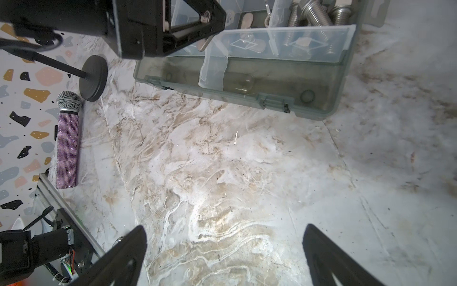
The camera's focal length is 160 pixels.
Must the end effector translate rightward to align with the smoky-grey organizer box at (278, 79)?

Yes

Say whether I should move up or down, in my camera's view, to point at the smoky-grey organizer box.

Up

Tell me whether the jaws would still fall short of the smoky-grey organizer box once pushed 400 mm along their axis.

No

